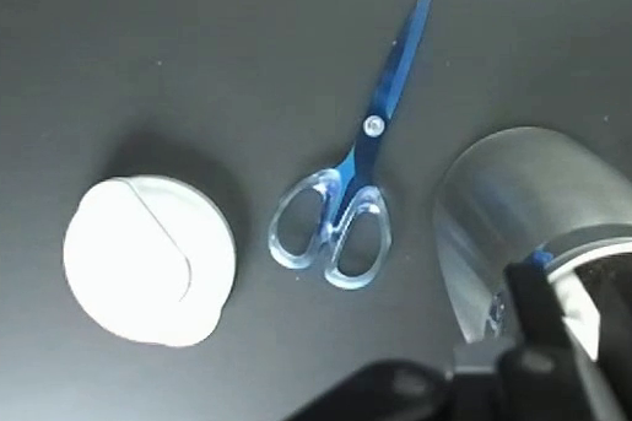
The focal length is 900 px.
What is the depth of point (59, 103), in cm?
46.2
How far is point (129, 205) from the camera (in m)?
0.458
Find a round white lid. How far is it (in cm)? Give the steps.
Position in the image: (149, 237)
Edge pixels: (64, 261), (235, 261)
Apparent span = 235 − 64 = 171 px
True span ≈ 8.8 cm
Depth = focal length × true span ÷ apparent span = 900 × 8.8 ÷ 171 = 46.3 cm
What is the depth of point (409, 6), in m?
0.454
